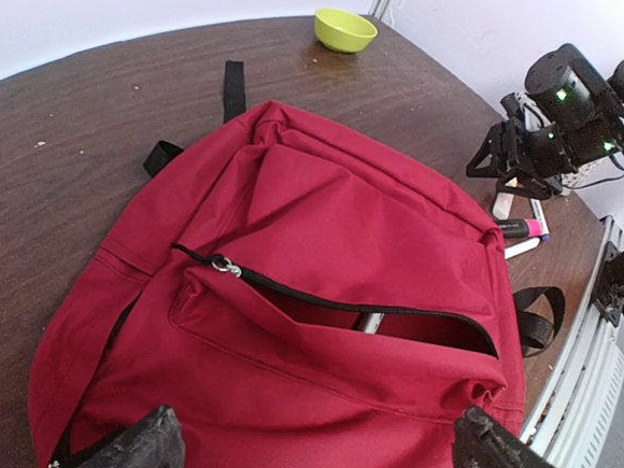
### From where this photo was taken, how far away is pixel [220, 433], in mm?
176

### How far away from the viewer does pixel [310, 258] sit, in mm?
251

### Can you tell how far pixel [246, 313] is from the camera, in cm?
20.5

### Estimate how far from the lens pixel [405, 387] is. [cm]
20.9

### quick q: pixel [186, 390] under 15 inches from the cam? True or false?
True.

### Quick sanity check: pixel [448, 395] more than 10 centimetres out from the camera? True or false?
True.

